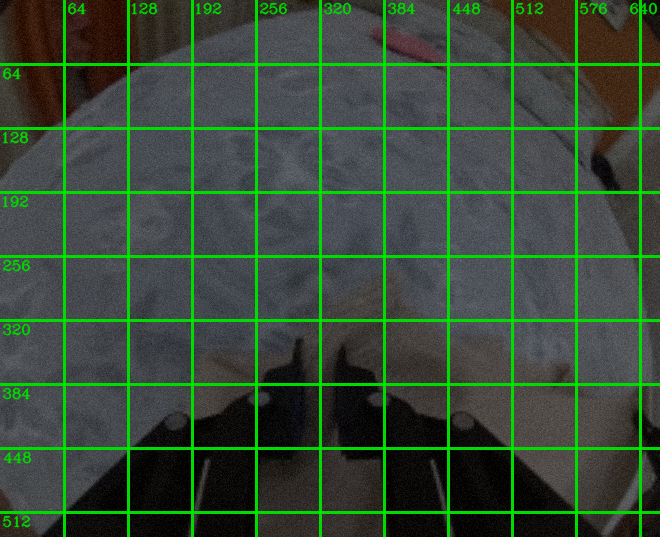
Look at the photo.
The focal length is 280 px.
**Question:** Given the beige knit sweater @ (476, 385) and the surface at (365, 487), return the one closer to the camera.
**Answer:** The surface at (365, 487)

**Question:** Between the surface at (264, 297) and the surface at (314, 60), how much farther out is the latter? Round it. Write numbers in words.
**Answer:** Twenty centimetres

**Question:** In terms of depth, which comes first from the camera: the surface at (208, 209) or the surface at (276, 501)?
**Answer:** The surface at (276, 501)

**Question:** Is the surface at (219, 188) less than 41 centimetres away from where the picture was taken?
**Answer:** Yes

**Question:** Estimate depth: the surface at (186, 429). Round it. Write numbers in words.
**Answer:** Six centimetres

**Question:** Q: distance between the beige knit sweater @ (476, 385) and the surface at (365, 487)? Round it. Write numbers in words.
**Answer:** Eleven centimetres

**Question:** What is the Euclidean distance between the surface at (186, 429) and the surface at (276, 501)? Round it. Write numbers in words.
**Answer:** Ten centimetres

